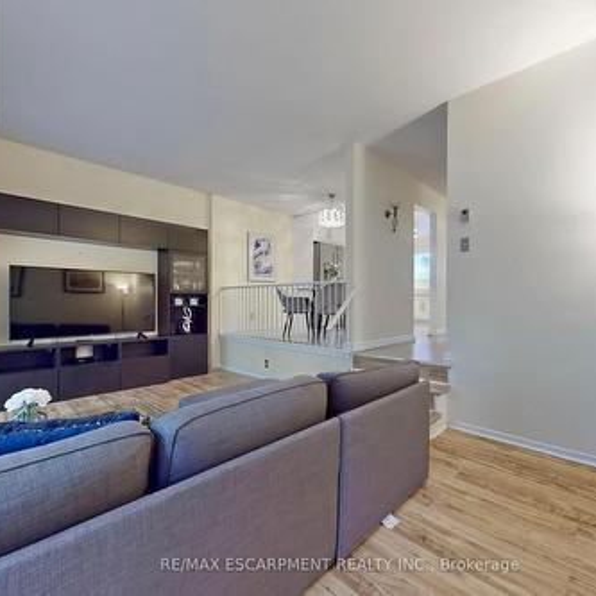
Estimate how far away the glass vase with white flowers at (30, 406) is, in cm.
185.2
